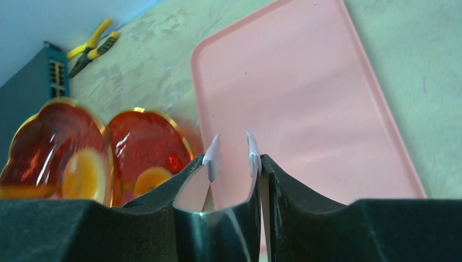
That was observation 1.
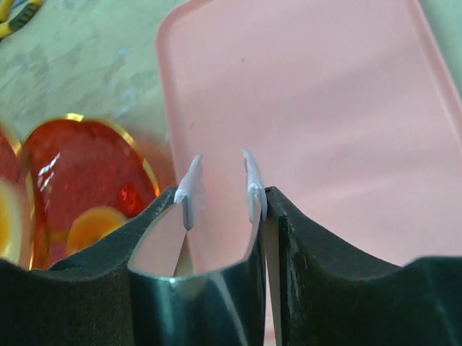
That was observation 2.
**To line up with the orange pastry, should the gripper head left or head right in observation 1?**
Left

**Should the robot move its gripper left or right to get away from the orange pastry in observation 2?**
Right

